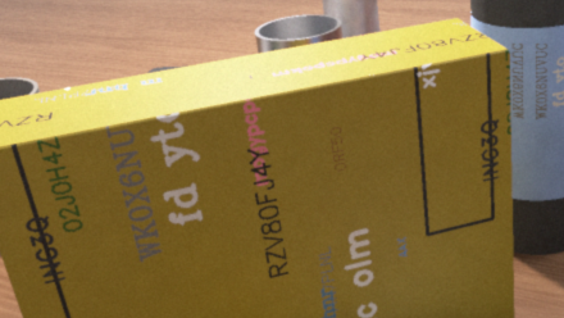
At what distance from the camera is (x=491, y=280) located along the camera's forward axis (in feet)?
1.267

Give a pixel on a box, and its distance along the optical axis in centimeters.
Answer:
(253, 225), 34.7 centimeters

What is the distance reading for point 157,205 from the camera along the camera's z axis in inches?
13.18

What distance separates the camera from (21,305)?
1.120ft

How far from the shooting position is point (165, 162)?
0.328m

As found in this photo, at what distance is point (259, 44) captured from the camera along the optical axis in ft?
2.124

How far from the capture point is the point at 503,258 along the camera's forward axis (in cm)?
38.2

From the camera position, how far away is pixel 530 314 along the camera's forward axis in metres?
0.434

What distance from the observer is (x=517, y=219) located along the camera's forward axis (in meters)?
0.479
